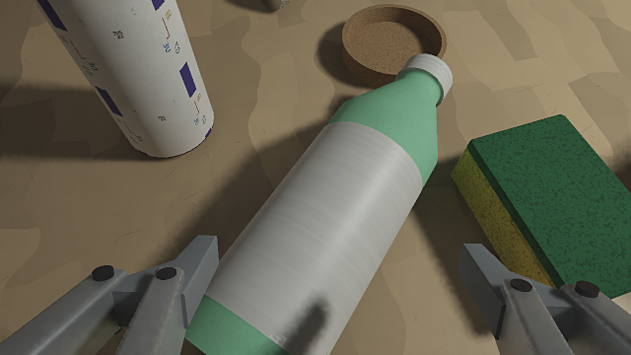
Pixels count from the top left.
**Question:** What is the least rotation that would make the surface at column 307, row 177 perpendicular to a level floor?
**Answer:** 62°

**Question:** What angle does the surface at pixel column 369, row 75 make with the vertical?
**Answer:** 5°

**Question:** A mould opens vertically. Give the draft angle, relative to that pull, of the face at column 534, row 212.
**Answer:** 90°

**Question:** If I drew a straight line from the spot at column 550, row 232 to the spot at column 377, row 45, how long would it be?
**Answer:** 7 inches

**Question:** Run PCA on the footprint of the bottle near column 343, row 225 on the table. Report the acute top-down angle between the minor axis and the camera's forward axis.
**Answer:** 58°

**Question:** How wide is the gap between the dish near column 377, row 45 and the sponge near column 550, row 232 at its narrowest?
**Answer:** 3 inches

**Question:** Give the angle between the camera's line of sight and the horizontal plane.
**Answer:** 59°

